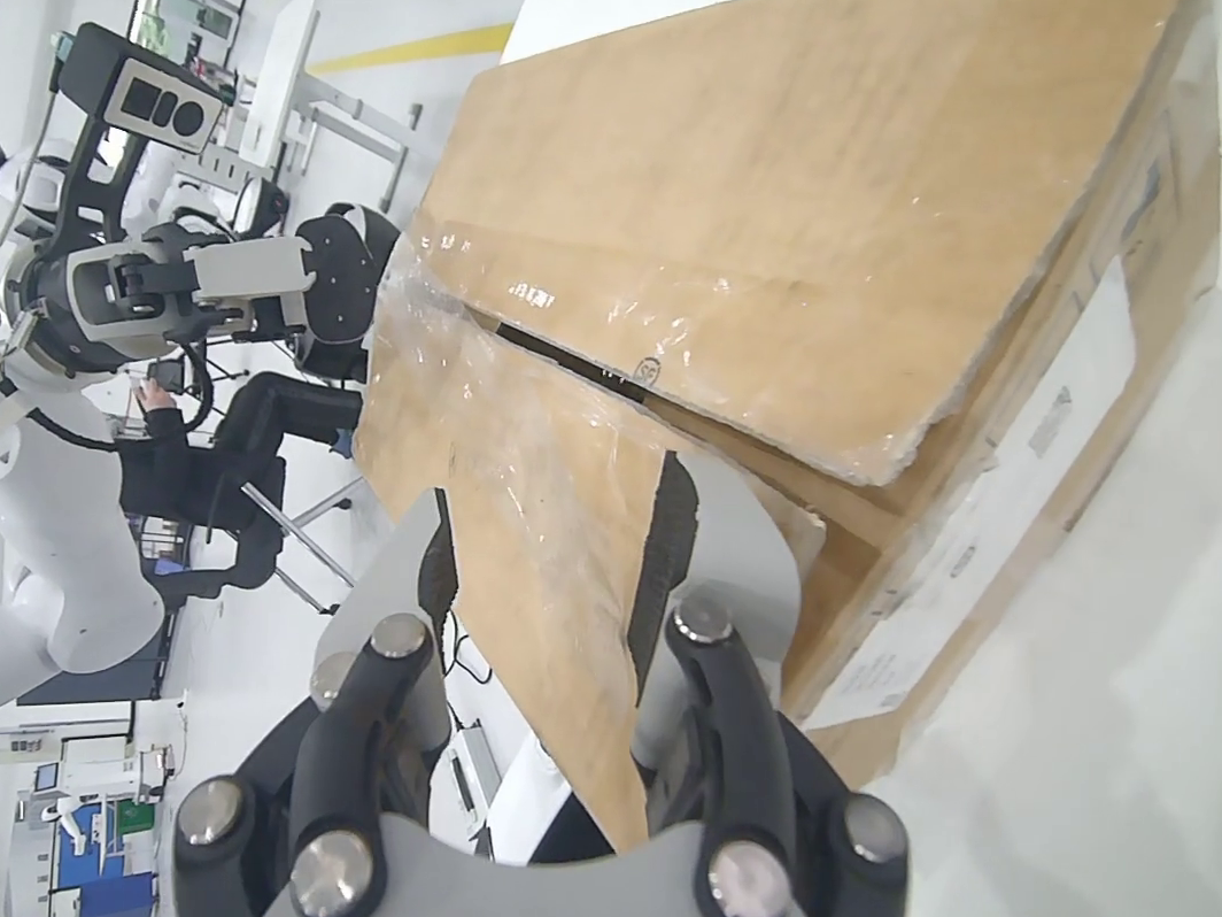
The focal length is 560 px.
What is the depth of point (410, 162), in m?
2.27
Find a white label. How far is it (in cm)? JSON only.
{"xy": [1000, 515], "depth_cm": 14.3}
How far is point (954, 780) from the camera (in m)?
0.23
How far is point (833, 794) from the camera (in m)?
0.07
